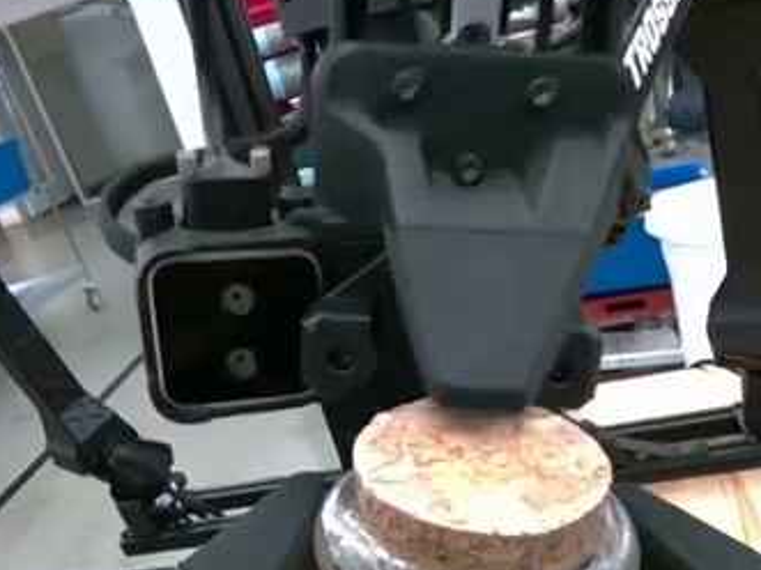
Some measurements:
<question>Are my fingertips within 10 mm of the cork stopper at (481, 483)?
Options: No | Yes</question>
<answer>No</answer>
